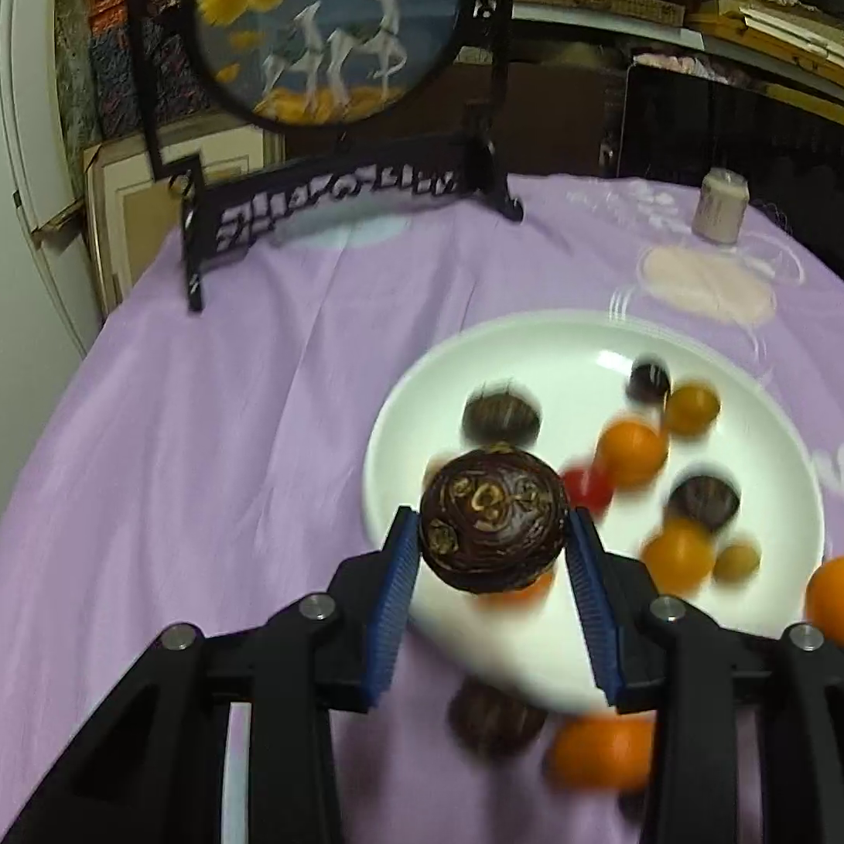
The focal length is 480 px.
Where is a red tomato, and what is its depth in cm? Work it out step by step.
Location: (587, 486)
Endpoints: (581, 466), (599, 517)
Apparent size = √((599 − 581)² + (517 − 466)²) = 54 px
True size ≈ 2.7 cm
Distance from the camera = focal length × true size ÷ apparent size = 480 × 2.7 ÷ 54 = 24.0 cm
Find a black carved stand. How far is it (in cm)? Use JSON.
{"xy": [226, 217], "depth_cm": 41.6}
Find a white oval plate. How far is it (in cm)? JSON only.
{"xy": [569, 357], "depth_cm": 32.7}
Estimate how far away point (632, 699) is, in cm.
6.3
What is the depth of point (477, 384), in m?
0.301
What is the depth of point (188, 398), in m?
0.299
